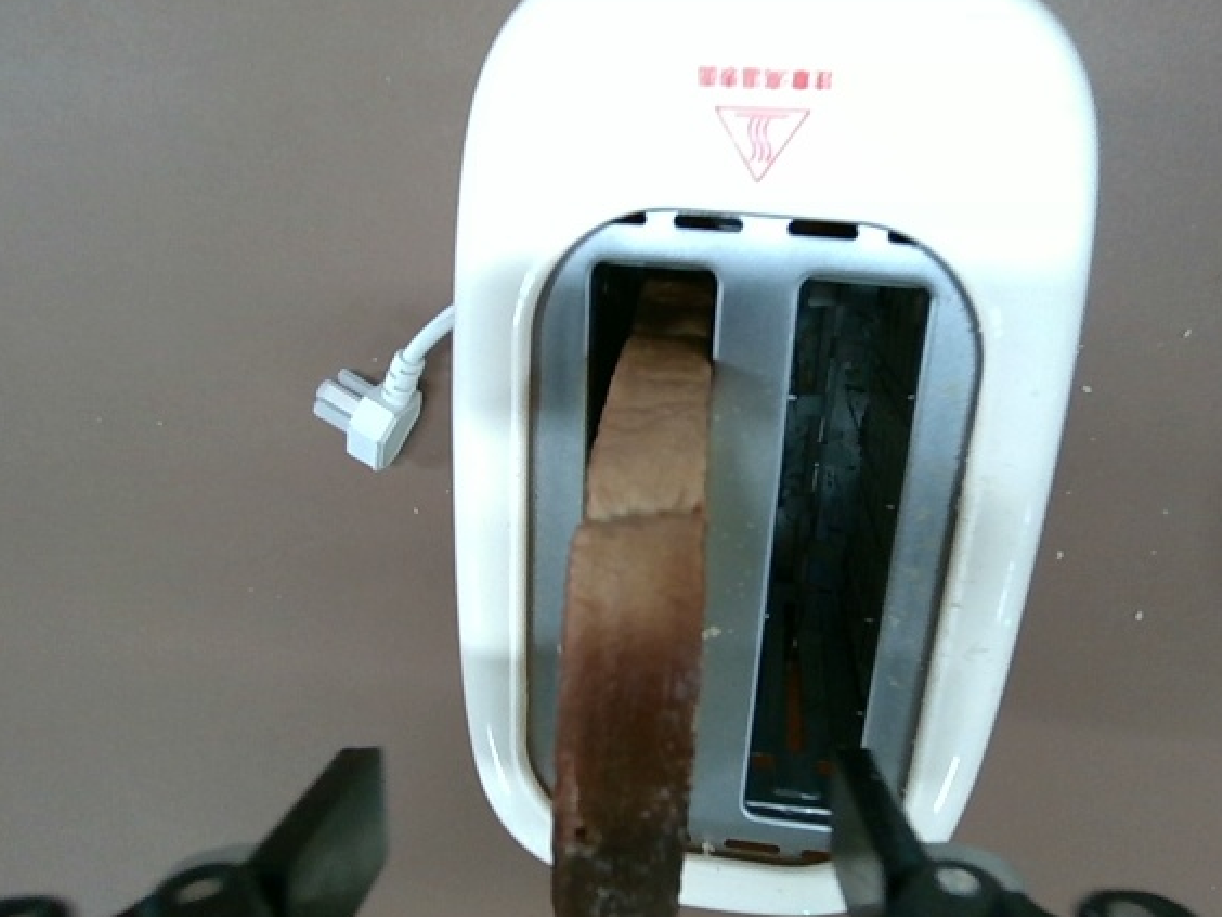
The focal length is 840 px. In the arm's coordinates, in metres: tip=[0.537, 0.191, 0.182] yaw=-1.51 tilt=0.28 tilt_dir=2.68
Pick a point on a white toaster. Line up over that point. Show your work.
White toaster: pixel (783, 79)
Spot straight below the gripper: (702, 451)
Error right in the picture ≈ 0.031 m
Error up in the picture ≈ 0.126 m
Picture right, in the arm's axes = (cos(yaw), sin(yaw)) = (cos(-1.51), sin(-1.51)) = (0.061, -0.998)
Picture up, in the arm's axes = (-sin(yaw), cos(yaw)) = (0.998, 0.061)
Move = error right · picture right + error up · picture up = 0.031 · (0.061, -0.998) + 0.126 · (0.998, 0.061) = (0.128, -0.023) m
Target = tip + move = (0.537, 0.191) + (0.128, -0.023) = (0.665, 0.168) m
Length of the move = √(0.128² + (-0.023)²) = 0.130 m
Lined up already (within 0.02 m)? 0.130 ≥ 0.02, so no
